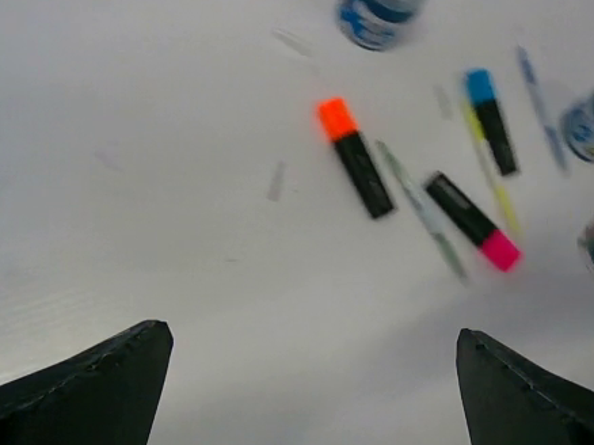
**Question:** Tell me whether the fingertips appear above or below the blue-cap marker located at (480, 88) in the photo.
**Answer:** below

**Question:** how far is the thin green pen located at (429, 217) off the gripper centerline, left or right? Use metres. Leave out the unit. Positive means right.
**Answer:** 0.088

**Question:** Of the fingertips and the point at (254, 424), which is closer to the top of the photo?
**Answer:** the fingertips

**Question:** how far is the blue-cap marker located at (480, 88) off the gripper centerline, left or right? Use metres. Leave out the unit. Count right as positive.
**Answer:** 0.144

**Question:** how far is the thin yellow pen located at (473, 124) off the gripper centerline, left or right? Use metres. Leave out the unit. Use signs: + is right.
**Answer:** 0.138

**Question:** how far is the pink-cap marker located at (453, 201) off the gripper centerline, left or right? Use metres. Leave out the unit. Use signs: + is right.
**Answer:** 0.109

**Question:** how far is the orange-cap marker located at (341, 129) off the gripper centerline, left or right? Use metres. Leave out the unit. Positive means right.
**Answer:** 0.012

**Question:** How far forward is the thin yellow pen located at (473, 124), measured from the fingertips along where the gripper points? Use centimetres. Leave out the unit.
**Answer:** 34.9

